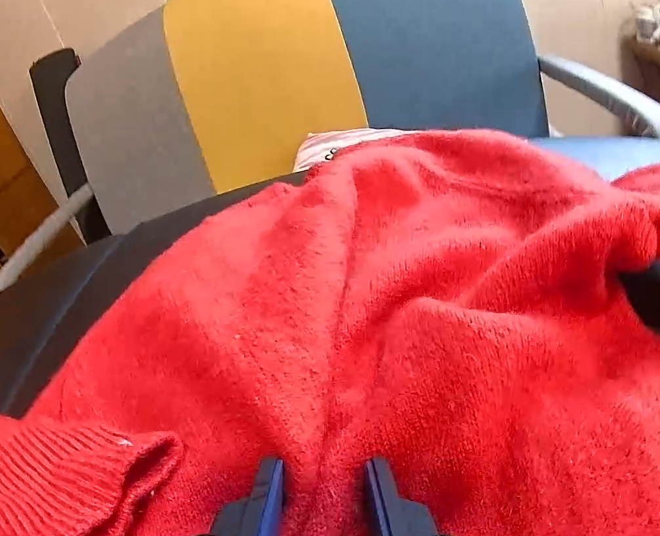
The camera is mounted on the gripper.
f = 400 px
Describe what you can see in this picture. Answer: A fuzzy red knit garment lies spread out in front of a gripper, with a chair behind it whose back has gray, yellow and blue panels.
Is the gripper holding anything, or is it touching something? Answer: The gripper's jaws are open with nothing clearly gripped, and they are at or just above the red knit fabric.
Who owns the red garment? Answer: The photo can't show who owns it.
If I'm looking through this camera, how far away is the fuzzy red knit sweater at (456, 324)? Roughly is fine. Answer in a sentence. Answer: The scene depth at the fuzzy red knit sweater at (456, 324) is 119 millimeters.
